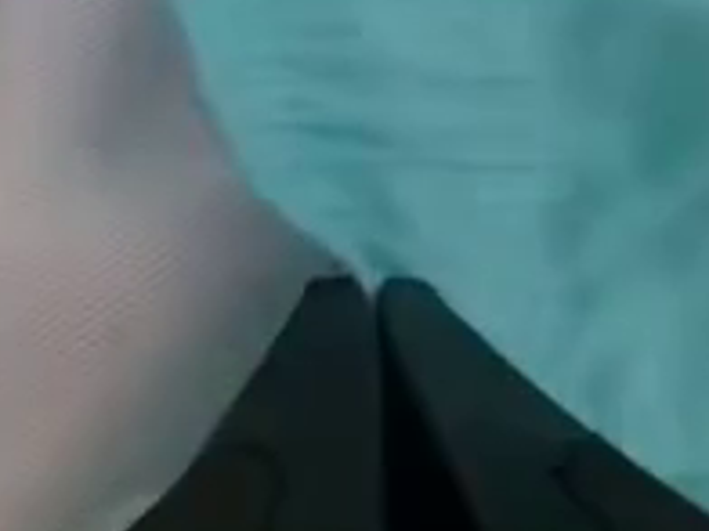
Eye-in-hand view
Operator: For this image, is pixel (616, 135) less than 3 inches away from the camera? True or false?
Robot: false
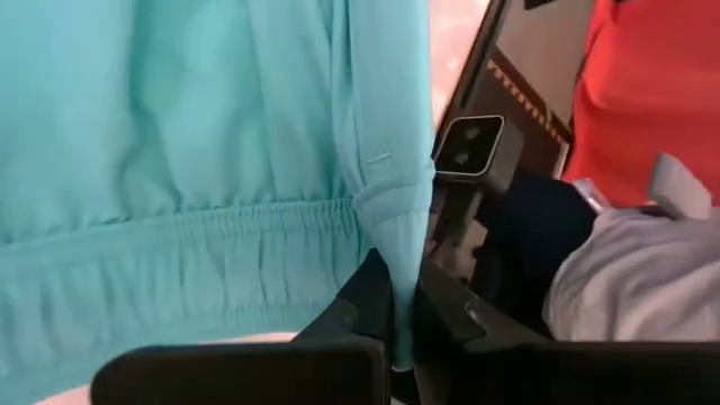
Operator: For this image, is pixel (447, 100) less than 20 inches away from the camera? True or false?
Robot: true
